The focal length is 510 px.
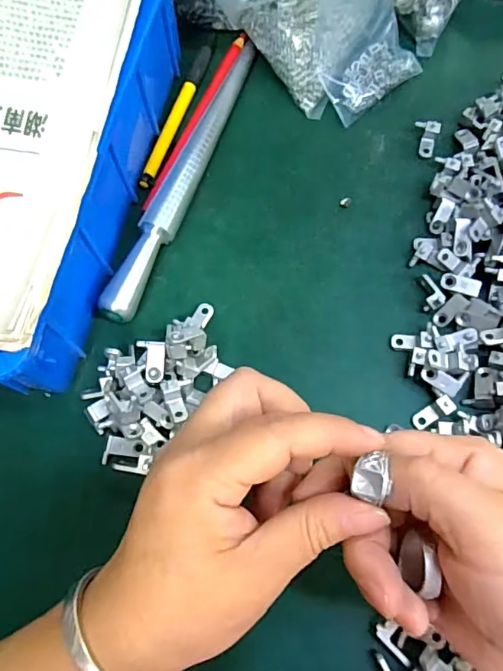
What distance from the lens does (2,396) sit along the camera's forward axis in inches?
11.92

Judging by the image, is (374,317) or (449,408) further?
(374,317)

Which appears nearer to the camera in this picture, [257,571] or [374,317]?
[257,571]

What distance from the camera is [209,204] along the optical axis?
0.34 meters

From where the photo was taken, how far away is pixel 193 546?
17.2 centimetres

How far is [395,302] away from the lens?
0.32 m

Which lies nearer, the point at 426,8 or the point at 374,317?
the point at 374,317

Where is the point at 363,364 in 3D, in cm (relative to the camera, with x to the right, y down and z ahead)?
(6.6, 1.7, 30.3)

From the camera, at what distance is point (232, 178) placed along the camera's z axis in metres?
0.35

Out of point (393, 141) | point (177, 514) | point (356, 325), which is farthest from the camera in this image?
point (393, 141)

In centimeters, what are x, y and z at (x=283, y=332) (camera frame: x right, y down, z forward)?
(1.9, -0.2, 31.0)

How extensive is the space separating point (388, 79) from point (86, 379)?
0.961 ft

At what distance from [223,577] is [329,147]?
0.29 m

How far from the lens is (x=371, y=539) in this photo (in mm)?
195

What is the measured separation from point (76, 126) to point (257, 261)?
130 mm

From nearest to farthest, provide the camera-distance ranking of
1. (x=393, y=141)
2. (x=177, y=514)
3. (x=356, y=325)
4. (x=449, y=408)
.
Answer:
(x=177, y=514)
(x=449, y=408)
(x=356, y=325)
(x=393, y=141)

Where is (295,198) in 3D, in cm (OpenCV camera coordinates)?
(3.0, -9.2, 34.4)

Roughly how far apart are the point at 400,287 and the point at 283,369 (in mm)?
92

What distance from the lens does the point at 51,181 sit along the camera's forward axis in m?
0.24

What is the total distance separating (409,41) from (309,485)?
1.154 ft

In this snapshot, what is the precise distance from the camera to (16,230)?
0.24 metres

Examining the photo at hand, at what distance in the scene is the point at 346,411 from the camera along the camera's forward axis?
0.29 metres

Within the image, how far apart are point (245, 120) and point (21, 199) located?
7.30 inches
